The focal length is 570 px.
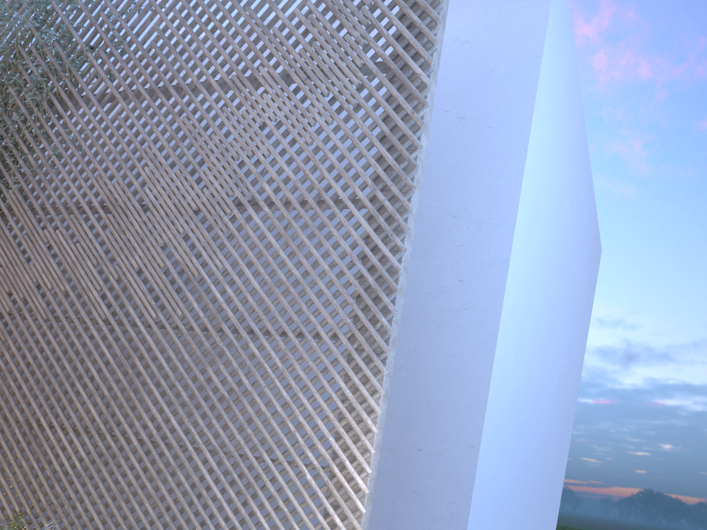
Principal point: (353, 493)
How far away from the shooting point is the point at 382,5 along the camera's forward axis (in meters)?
3.17

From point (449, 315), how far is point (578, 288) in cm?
362

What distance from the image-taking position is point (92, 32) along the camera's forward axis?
398 centimetres

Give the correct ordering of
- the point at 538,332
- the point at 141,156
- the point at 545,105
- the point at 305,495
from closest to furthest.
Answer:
the point at 305,495 → the point at 141,156 → the point at 545,105 → the point at 538,332

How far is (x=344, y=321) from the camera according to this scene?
10.8 feet

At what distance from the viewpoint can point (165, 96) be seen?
3.76 m

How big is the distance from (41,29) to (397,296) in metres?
3.48

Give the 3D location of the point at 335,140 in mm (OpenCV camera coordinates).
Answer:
(-105, -2023, 3255)

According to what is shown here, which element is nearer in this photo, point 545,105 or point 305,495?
point 305,495

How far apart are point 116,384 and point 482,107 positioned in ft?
10.4

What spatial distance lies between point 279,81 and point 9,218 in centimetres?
224

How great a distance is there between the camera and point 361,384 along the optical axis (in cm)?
318

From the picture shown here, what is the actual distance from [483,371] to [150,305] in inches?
89.0

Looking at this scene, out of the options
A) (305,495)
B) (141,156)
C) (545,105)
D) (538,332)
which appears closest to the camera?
(305,495)

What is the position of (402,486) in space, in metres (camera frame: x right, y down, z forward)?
(0.36, -0.05, 4.14)

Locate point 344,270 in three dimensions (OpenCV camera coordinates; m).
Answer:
(-0.05, -1.27, 3.22)

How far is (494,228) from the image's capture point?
12.8 feet

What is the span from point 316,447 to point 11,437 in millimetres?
2384

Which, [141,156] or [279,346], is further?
[141,156]

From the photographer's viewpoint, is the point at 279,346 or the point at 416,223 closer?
the point at 279,346

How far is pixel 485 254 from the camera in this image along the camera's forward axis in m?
3.93

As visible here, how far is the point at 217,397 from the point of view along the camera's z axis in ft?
16.2

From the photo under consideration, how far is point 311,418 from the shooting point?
3.35 m
